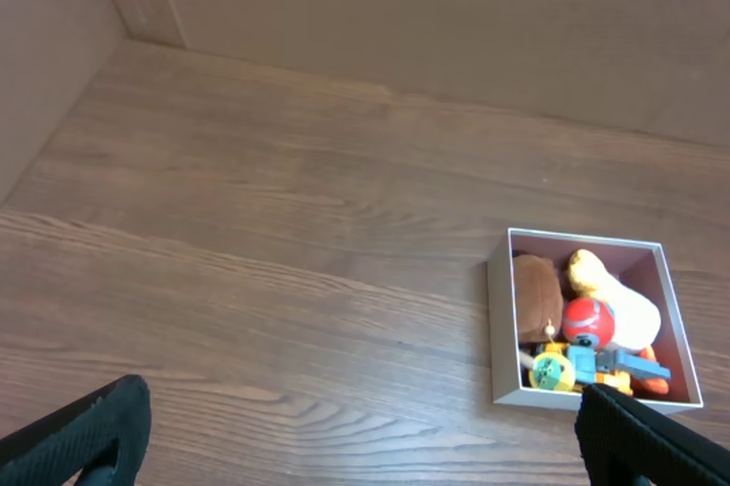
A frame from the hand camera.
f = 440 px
If the gripper were to line up with the brown plush, would it shift left or right?
Right.
How much further along its pointing direction must the tool tip go to reach the level of the brown plush? A rough figure will do.
35cm.
